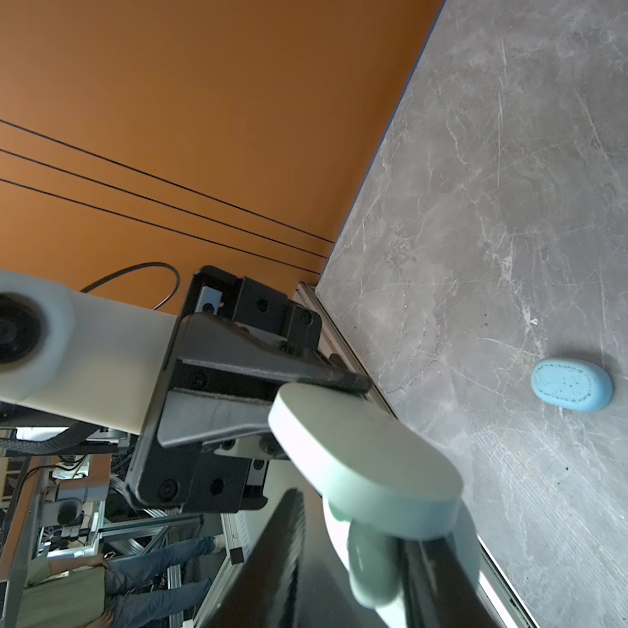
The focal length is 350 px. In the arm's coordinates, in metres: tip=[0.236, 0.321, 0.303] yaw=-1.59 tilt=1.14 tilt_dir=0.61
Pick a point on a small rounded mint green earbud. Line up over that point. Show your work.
Small rounded mint green earbud: at (371, 571)
Where the gripper would land: (347, 505)
Gap right in the picture ≈ 0.006 m
Gap up in the picture ≈ -0.013 m
Picture right, in the arm's axes = (cos(yaw), sin(yaw)) = (cos(-1.59), sin(-1.59)) = (-0.019, -1.000)
Picture up, in the arm's axes = (-sin(yaw), cos(yaw)) = (1.000, -0.019)
Move = gap right × picture right + gap up × picture up = 0.006 × (-0.019, -1.000) + (-0.013) × (1.000, -0.019) = (-0.013, -0.006) m
New position = tip + move = (0.236, 0.321) + (-0.013, -0.006) = (0.223, 0.315) m
Length of the move = √((-0.013)² + (-0.006)²) = 0.014 m
Lined up already (within 0.02 m)? 0.014 < 0.02, so yes
